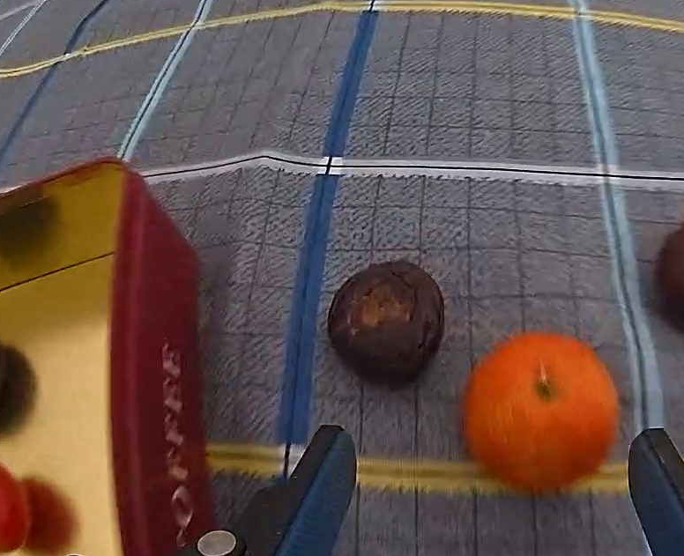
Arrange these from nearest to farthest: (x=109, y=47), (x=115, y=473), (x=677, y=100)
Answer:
(x=115, y=473) → (x=677, y=100) → (x=109, y=47)

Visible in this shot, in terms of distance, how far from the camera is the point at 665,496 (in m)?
0.07

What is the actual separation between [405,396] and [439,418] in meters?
0.01

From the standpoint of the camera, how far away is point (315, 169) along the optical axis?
0.20 meters

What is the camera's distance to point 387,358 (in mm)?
144

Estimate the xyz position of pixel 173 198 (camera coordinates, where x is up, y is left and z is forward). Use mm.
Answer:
(31, 69, 210)

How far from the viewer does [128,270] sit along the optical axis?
13.8cm

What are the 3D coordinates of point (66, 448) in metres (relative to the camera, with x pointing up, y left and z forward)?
(-0.056, 0.101, 0.168)

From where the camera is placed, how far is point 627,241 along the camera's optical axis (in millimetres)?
164

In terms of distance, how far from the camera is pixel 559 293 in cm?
15.9

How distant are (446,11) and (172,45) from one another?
14.8cm

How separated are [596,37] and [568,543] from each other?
220 millimetres

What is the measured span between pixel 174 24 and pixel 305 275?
200mm

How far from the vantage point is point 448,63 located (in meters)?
0.22

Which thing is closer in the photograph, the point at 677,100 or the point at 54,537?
the point at 54,537

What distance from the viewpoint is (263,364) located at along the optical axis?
167 millimetres

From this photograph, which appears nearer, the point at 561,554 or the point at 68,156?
the point at 561,554

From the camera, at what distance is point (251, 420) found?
0.16 m

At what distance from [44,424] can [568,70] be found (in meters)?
0.25

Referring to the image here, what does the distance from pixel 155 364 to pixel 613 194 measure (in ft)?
0.52

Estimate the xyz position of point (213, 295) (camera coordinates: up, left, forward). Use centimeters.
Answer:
(-0.6, 4.5, 18.4)

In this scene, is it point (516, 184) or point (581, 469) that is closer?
point (581, 469)

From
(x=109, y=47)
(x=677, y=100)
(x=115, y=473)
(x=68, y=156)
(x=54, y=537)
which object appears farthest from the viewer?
(x=109, y=47)
